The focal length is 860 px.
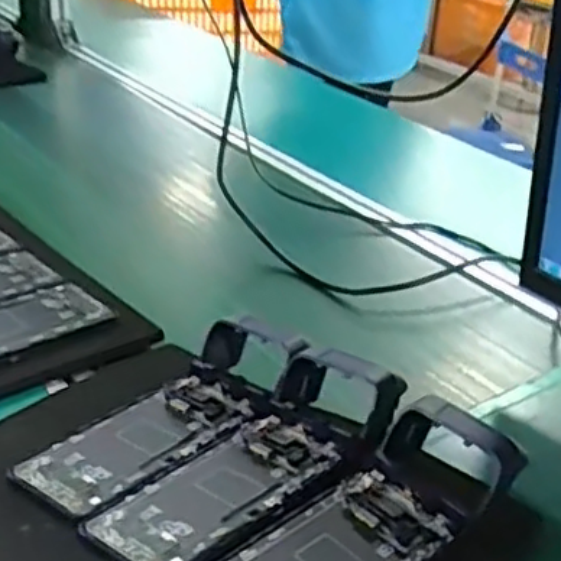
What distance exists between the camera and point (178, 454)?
567 mm

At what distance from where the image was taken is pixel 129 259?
1.090m

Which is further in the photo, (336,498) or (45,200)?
(45,200)

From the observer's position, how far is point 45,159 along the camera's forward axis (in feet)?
3.492

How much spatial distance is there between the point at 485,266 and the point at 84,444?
46.0cm

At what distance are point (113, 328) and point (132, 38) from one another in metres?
1.187

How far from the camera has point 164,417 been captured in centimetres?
60.6

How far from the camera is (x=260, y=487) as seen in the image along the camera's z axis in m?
0.525

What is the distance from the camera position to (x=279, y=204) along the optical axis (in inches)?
40.35

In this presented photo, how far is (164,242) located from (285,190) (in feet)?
0.579

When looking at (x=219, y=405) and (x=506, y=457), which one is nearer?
(x=506, y=457)

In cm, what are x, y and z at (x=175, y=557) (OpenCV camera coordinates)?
(-5.7, 15.2, 47.2)

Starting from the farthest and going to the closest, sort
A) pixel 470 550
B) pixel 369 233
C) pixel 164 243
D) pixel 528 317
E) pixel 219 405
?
1. pixel 164 243
2. pixel 369 233
3. pixel 528 317
4. pixel 219 405
5. pixel 470 550

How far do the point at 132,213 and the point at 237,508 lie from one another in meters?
0.629

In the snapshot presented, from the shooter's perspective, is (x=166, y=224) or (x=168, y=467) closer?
(x=168, y=467)

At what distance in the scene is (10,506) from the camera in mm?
530

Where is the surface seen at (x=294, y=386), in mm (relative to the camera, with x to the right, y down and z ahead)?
(10, 76, 615)

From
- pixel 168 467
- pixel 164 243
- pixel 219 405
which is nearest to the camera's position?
pixel 168 467

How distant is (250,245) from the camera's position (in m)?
1.049

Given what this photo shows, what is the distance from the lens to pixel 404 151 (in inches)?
68.15

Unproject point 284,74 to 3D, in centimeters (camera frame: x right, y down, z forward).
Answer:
(0.8, -36.1, 154.8)

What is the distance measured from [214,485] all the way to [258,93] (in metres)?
1.110

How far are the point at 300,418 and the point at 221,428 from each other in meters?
0.054
